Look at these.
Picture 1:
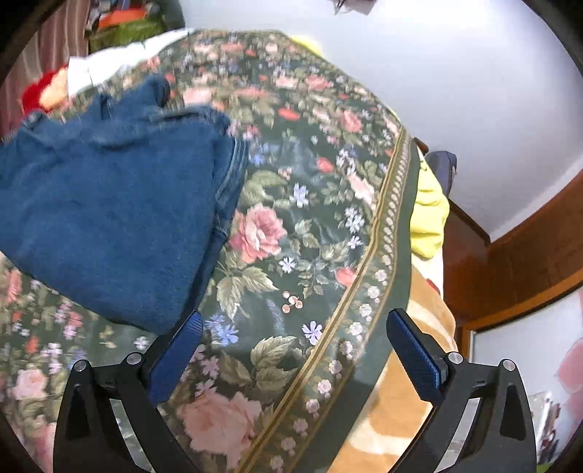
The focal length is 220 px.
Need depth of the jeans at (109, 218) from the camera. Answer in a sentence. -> The photo places the jeans at (109, 218) at a depth of 0.140 m.
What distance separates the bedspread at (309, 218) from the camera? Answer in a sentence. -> The depth of the bedspread at (309, 218) is 0.217 m.
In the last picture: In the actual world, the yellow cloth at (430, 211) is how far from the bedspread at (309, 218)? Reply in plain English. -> Straight-line distance, the yellow cloth at (430, 211) to the bedspread at (309, 218): 0.243 m.
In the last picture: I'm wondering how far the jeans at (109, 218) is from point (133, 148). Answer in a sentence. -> A straight line from point (133, 148) to the jeans at (109, 218) would be 0.112 m long.
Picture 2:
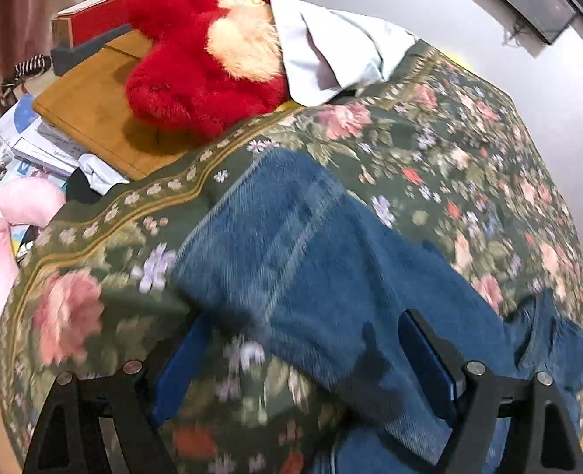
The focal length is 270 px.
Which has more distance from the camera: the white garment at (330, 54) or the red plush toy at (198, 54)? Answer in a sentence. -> Depth comparison of the red plush toy at (198, 54) and the white garment at (330, 54): the farther is the white garment.
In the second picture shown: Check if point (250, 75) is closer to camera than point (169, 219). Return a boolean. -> False
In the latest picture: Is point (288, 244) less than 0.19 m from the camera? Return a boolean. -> True
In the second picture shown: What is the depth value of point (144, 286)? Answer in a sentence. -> Point (144, 286) sits 0.117 m from the camera.
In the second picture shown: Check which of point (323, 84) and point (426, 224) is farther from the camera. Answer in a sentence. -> Comparing point (323, 84) with point (426, 224), the object at greater depth is point (323, 84).
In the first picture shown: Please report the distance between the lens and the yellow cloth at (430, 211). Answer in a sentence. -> The range from the camera to the yellow cloth at (430, 211) is 0.325 m.
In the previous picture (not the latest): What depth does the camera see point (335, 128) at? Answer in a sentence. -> Along the camera's viewing axis, point (335, 128) is 0.297 m out.
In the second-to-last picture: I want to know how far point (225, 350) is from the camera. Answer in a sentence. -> The range from the camera to point (225, 350) is 0.145 m.
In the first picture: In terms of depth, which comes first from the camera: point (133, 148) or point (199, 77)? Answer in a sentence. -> Comparing point (133, 148) and point (199, 77), the smaller distance from the camera belongs to point (133, 148).
